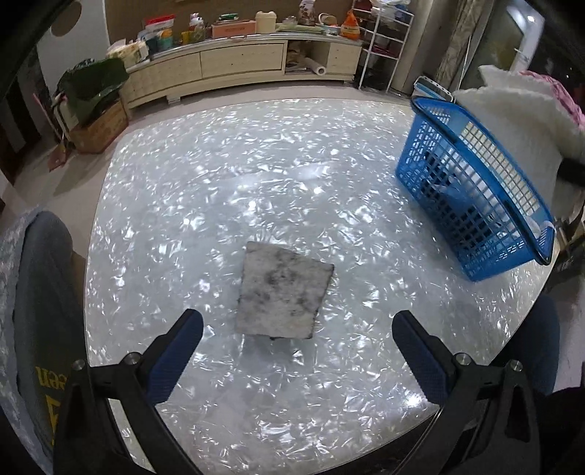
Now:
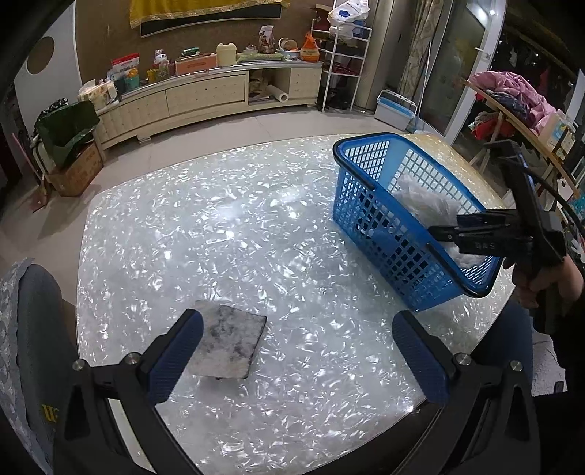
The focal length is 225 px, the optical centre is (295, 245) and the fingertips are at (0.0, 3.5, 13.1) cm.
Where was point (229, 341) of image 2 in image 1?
[290, 291]
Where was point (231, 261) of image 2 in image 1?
[290, 203]
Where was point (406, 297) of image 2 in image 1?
[464, 265]
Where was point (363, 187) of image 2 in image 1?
[442, 142]
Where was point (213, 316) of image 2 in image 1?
[271, 260]
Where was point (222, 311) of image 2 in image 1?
[282, 255]
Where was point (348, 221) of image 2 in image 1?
[414, 179]
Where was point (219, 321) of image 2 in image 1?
[278, 266]
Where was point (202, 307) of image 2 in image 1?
[255, 249]
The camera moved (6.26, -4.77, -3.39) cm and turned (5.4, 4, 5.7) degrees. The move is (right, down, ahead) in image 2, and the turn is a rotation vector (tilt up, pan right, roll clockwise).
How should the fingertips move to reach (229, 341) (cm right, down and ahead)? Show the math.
Same point in image 1: (290, 291)
Lens distortion: too large to triangulate
Depth by eye ≈ 23.2 cm
Right of the camera ≈ -7.6 cm
Down from the camera ≈ 11.0 cm
Offset = (right, down, depth) - fingertips = (-7.6, 11.0, 23.2) - (0.0, 3.5, 13.1) = (-7.6, 7.5, 10.1) cm
Between the fingers? no
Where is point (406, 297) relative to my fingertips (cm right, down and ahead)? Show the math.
Same point in image 1: (464, 265)
Lens distortion: too large to triangulate
Depth by eye ≈ 28.5 cm
Right of the camera ≈ 15.7 cm
Down from the camera ≈ 7.5 cm
Offset = (right, down, depth) - fingertips = (15.7, 7.5, 28.5) - (0.0, 3.5, 13.1) = (15.7, 4.0, 15.4) cm
Between the fingers? no
